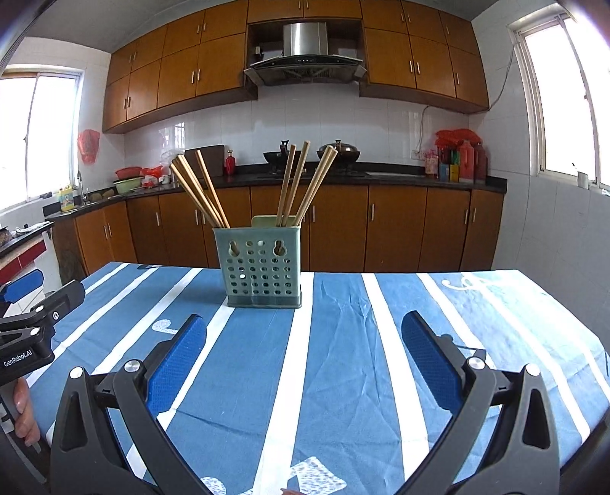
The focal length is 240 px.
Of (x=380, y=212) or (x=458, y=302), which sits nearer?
(x=458, y=302)

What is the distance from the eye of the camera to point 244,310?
0.38 meters

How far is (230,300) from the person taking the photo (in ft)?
1.26

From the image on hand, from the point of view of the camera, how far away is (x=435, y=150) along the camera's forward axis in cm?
171.4

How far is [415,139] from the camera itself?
175.1cm

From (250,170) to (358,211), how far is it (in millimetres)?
1035

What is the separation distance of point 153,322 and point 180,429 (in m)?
0.22

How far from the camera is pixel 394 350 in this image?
27.9 cm

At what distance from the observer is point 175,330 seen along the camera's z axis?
0.31 metres

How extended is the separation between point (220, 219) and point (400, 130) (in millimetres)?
1959

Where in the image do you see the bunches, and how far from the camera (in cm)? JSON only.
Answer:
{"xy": [198, 190], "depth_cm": 29.4}

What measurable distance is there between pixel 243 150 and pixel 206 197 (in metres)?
1.81

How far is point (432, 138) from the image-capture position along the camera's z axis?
1728 mm

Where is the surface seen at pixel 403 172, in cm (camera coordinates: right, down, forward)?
(86.0, -65.5, 185.4)

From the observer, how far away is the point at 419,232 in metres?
1.47

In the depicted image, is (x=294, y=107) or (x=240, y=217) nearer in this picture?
(x=240, y=217)

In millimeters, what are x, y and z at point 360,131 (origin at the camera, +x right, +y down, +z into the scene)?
(469, -976, 1777)

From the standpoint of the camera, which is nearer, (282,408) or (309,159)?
(282,408)
